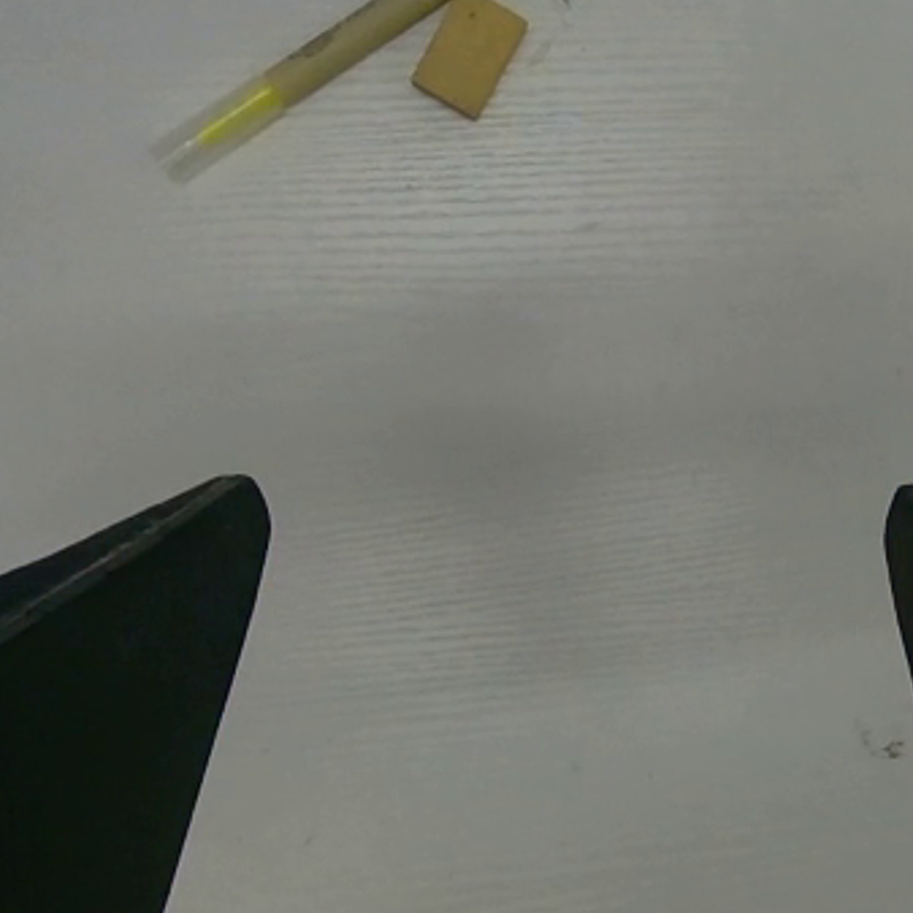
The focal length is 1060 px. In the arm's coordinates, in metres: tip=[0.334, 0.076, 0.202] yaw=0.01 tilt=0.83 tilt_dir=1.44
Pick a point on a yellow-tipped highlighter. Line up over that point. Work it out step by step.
Yellow-tipped highlighter: at (201, 142)
Going straight down, the gripper lands at: (508, 401)
Error right in the image: about -0.089 m
Error up in the image: about 0.078 m
Image right, in the arm's axes = (cos(yaw), sin(yaw)) = (cos(0.01), sin(0.01)) = (1.000, 0.010)
Image up, in the arm's axes = (-sin(yaw), cos(yaw)) = (-0.010, 1.000)
Move = error right * image right + error up * image up = -0.089 * (1.000, 0.010) + 0.078 * (-0.010, 1.000) = (-0.090, 0.077) m
Goal = tip + move = (0.334, 0.076) + (-0.090, 0.077) = (0.244, 0.153) m
Length of the move = sqrt((-0.090)^2 + 0.077^2) = 0.118 m
Lined up before moving (within 0.02 m)? 0.118 >= 0.02, so no
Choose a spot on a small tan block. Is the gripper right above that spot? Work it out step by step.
Small tan block: at (478, 39)
Going straight down, the gripper lands at: (508, 401)
Error right in the image: about -0.009 m
Error up in the image: about 0.108 m
Image right, in the arm's axes = (cos(yaw), sin(yaw)) = (cos(0.01), sin(0.01)) = (1.000, 0.010)
Image up, in the arm's axes = (-sin(yaw), cos(yaw)) = (-0.010, 1.000)
Move = error right * image right + error up * image up = -0.009 * (1.000, 0.010) + 0.108 * (-0.010, 1.000) = (-0.010, 0.108) m
Goal = tip + move = (0.334, 0.076) + (-0.010, 0.108) = (0.324, 0.184) m
Length of the move = sqrt((-0.010)^2 + 0.108^2) = 0.108 m
Lined up (within 0.02 m)? 0.108 >= 0.02, so no
